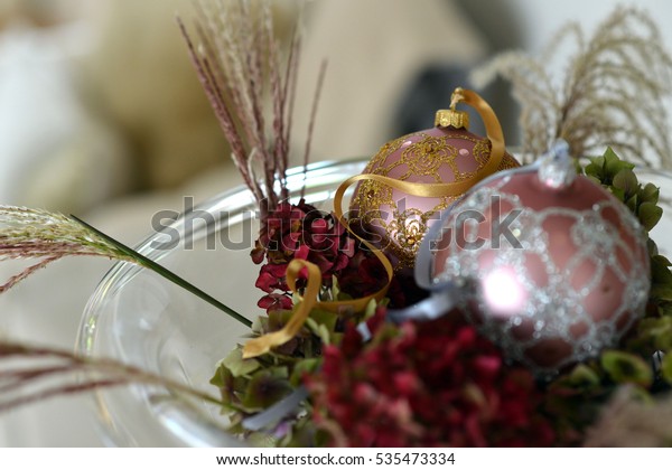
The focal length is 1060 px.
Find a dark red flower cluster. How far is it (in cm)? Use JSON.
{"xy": [426, 389], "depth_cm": 37.7}
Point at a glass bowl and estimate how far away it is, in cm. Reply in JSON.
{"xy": [185, 317], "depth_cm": 49.4}
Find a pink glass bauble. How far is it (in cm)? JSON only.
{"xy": [544, 265], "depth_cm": 40.9}
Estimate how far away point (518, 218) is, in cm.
41.7
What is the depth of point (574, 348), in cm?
41.6
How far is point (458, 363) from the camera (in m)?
0.38
